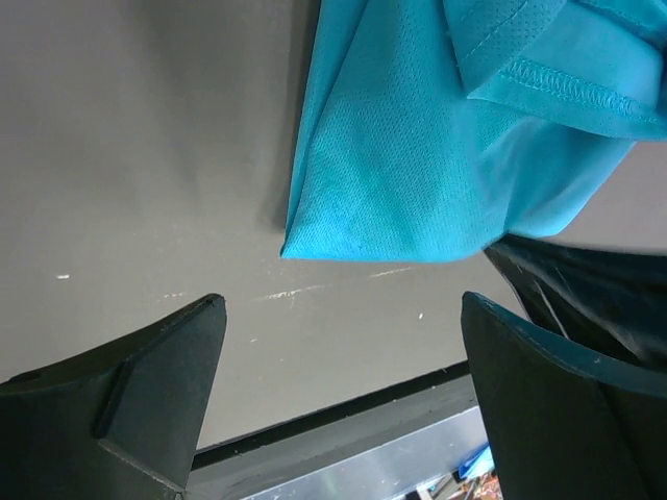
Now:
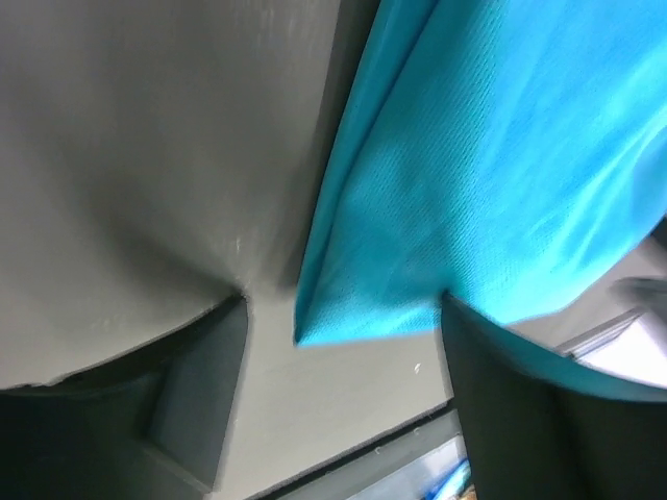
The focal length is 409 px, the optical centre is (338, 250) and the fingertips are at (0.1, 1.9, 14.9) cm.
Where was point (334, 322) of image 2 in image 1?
[311, 242]
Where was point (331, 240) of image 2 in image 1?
[307, 178]
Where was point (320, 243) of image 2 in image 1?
[299, 180]
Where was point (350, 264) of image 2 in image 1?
[319, 196]
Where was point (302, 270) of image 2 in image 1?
[289, 200]
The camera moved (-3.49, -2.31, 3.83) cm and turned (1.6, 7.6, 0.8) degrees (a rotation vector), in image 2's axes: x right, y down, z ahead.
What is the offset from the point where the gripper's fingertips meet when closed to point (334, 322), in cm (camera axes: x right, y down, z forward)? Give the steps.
Match in image 1: (311, 242)
Lens distortion: small
Without the rotation = (311, 242) rotated by (-1.6, -7.6, -0.8) degrees = (256, 254)
Disparity in x = 256 − 334 = -78 px
Pixels from centre = 256 − 338 = -82 px
Depth = (focal length × move right − pixels from centre × move ahead) / disparity = (409 × (-3.49) − (-82) × 3.83) / (-78) = (-1427.41 − (-314.06)) / (-78) = -1113.35 / (-78) = 14.3 cm
Right of the camera = (x − centre x) × depth / focal length = (334 − 338) × 14.3 / 409 = -0.1 cm
Down from the camera = (y − centre y) × depth / focal length = (322 − 250) × 14.3 / 409 = 2.5 cm
Offset = (right, down, depth) − fingertips = (-0.1, 2.5, 14.3) − (0.1, 1.9, 14.9) = (-0.2, 0.6, -0.6) cm
Between the fingers? yes
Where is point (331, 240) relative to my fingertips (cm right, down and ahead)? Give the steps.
Match in image 1: (307, 178)
Lens distortion: small
Without the rotation = (307, 178) rotated by (-1.6, -7.6, -0.8) degrees = (251, 189)
Disparity in x = 251 − 331 = -80 px
Pixels from centre = 251 − 338 = -87 px
Depth = (focal length × move right − pixels from centre × move ahead) / disparity = (409 × (-3.49) − (-87) × 3.83) / (-80) = (-1427.41 − (-333.21)) / (-80) = -1094.2 / (-80) = 13.7 cm
Right of the camera = (x − centre x) × depth / focal length = (331 − 338) × 13.7 / 409 = -0.2 cm
Down from the camera = (y − centre y) × depth / focal length = (240 − 250) × 13.7 / 409 = -0.3 cm
Offset = (right, down, depth) − fingertips = (-0.2, -0.3, 13.7) − (0.1, 1.9, 14.9) = (-0.3, -2.2, -1.2) cm
Between the fingers? no
